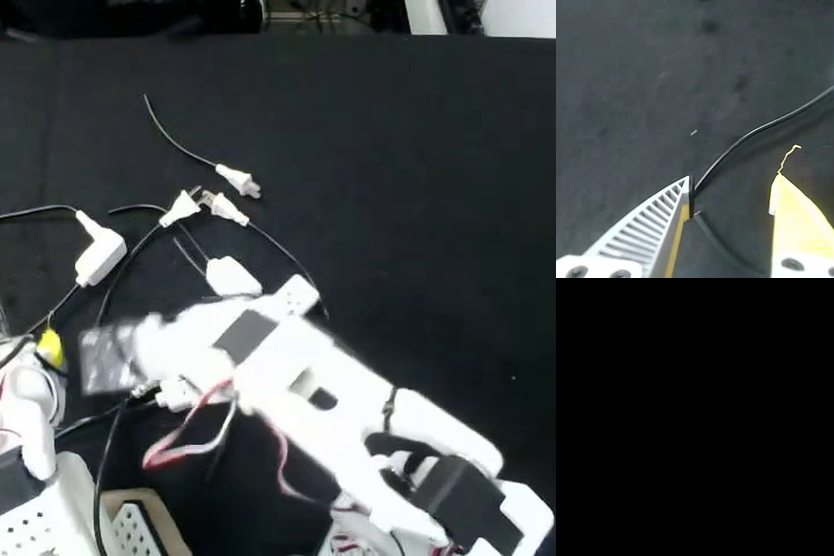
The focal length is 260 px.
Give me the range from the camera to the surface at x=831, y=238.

0.081 m

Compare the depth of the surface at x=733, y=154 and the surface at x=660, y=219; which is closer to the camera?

the surface at x=660, y=219

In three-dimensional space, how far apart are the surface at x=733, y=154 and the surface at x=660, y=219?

0.091 m

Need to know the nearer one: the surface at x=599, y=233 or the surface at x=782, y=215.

the surface at x=782, y=215

